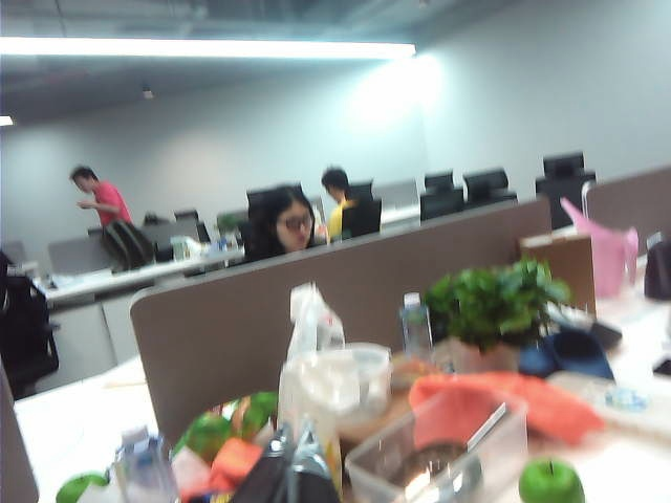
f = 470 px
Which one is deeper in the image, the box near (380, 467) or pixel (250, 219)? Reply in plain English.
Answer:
My answer is pixel (250, 219).
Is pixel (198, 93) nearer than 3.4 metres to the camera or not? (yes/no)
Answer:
No.
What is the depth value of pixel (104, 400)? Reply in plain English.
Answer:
Maybe 1.30 metres.
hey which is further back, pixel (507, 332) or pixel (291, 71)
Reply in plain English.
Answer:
Pixel (291, 71) is the farther one.
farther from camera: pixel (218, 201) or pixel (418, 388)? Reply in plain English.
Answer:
Farther: pixel (218, 201)
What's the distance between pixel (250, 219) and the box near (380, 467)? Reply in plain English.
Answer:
~1.27 metres
